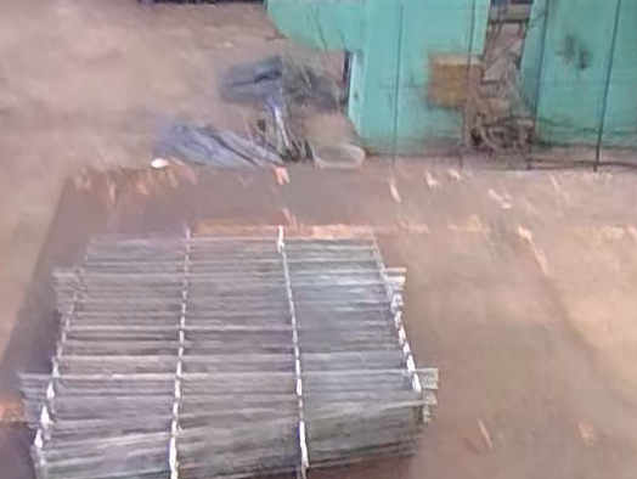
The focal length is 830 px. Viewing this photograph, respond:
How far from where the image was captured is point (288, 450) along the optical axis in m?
0.751

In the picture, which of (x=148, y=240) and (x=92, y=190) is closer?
(x=148, y=240)

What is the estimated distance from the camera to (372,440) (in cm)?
78.1

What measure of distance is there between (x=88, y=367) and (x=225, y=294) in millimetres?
191

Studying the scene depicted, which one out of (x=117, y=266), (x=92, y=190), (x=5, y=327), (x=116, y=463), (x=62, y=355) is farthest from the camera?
(x=5, y=327)

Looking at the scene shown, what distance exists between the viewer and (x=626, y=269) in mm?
1117

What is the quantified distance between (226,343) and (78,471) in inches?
7.94

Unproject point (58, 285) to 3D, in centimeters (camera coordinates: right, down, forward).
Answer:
(-29.2, 5.2, 91.9)

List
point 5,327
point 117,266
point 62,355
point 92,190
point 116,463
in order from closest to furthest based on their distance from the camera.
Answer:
point 116,463, point 62,355, point 117,266, point 92,190, point 5,327

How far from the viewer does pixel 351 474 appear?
2.527 ft

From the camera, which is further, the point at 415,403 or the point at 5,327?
the point at 5,327

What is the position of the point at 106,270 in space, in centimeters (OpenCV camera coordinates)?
(-25.0, 3.7, 96.3)

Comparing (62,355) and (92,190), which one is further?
(92,190)

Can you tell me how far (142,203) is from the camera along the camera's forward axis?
118.0 cm

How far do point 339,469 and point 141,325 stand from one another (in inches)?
10.11

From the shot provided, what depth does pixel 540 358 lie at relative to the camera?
0.940 metres

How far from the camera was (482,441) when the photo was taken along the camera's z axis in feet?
2.716

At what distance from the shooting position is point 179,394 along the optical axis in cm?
77.8

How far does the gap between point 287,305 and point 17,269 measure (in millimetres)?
1556

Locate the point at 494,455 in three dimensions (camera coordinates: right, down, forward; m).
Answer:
(0.170, 0.209, 0.814)

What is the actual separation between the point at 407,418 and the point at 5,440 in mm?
372

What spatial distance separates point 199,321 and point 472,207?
0.622 metres

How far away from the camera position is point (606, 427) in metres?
0.847
